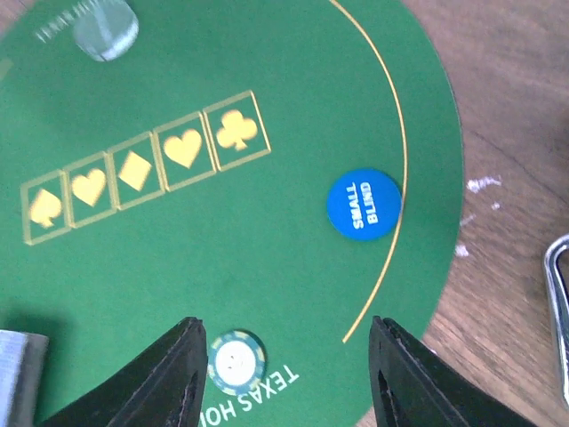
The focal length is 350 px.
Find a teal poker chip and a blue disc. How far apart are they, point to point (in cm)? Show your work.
Teal poker chip: pixel (236, 368), depth ≈ 22.9 cm
Blue disc: pixel (364, 199), depth ≈ 23.3 cm
Gap across the image ≈ 14.1 cm
Depth gap = 23.3 − 22.9 = 0.4 cm
Total distance = √(gap across the image² + depth gap²) = √(14.1² + 0.4²) = 14.1 cm
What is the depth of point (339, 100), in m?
0.258
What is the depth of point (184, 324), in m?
0.085
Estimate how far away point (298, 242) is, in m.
0.241
